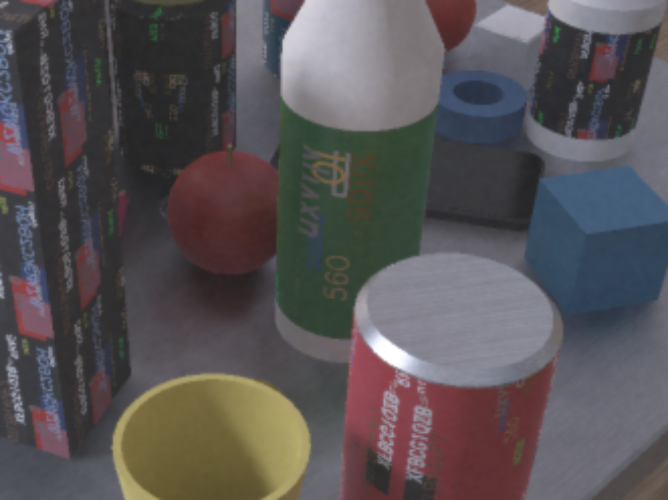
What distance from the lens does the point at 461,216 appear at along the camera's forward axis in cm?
64.7

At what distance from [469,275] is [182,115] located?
0.268 metres

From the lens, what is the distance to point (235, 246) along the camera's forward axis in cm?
56.7

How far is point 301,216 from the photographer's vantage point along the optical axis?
1.671 feet

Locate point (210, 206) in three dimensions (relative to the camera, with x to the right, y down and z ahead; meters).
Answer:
(-0.062, -0.022, 0.562)

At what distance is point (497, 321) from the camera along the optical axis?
1.340ft

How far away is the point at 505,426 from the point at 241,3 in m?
0.552

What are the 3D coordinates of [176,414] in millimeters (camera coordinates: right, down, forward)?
(-59, 61, 417)

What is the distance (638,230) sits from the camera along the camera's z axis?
1.865 ft

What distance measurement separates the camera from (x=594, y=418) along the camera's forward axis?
53.0 cm

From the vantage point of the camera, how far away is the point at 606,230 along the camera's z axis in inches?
22.13

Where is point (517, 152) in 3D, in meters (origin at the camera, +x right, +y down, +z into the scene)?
(0.109, -0.058, 0.699)

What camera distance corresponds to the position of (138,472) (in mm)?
407

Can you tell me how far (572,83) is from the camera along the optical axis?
0.683m
